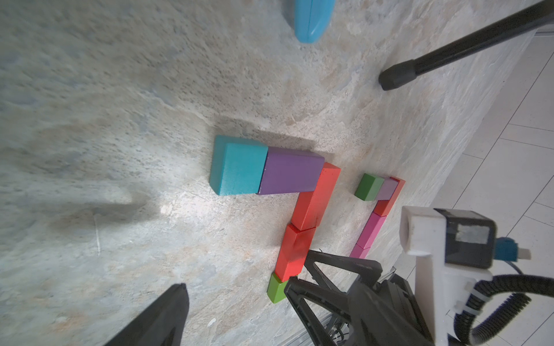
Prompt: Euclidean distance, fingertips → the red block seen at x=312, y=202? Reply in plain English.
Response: Around 3.5 inches to the red block seen at x=312, y=202.

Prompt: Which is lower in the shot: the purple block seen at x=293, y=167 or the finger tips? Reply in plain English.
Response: The finger tips are lower in the shot.

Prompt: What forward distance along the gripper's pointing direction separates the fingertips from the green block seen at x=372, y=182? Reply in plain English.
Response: Close to 5.7 inches.

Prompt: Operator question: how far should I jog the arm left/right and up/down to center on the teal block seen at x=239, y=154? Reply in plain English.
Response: That's 0.7 inches to the left and 2.0 inches up.

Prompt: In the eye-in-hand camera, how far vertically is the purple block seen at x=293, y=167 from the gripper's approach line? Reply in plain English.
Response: Just 1.3 inches up.

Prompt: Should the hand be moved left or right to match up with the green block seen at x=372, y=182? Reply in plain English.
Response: Hmm, right.

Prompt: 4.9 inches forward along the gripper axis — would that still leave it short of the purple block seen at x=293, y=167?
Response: no

